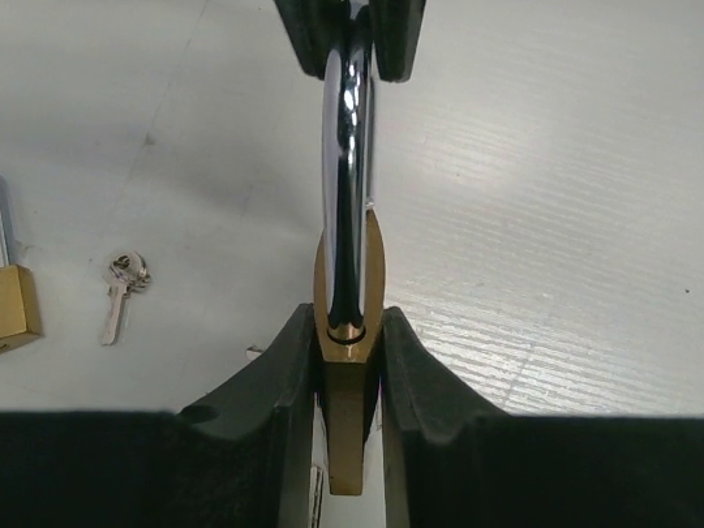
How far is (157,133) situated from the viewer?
0.200 m

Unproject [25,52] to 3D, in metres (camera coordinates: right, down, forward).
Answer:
(-0.136, -0.088, 0.210)

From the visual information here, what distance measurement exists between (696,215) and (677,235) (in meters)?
0.012

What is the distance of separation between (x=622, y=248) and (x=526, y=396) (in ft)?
0.219

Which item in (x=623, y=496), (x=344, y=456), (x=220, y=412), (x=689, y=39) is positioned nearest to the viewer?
(x=623, y=496)

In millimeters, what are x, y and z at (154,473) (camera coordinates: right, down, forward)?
(-12, 13, 32)

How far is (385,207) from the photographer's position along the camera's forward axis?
0.625 ft

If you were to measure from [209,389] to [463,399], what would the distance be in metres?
0.119

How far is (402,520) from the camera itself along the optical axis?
6.5cm

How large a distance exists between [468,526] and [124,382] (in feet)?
0.549

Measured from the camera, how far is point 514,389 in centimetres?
17.5

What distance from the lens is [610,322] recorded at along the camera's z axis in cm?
17.9

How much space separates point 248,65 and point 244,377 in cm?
15.4

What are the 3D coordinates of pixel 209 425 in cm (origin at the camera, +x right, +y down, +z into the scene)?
(-1.8, 2.1, 6.6)

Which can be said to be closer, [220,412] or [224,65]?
[220,412]

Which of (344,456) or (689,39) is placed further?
(689,39)

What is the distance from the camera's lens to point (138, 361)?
0.589 feet

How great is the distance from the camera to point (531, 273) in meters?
0.184

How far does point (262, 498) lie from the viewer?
0.184 feet

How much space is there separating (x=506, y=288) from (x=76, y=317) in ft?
0.510

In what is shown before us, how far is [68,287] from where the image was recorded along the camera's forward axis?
18.6 cm

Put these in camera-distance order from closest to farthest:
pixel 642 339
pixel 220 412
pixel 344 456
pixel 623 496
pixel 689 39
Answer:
pixel 623 496 < pixel 220 412 < pixel 344 456 < pixel 642 339 < pixel 689 39

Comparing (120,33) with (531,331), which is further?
(120,33)
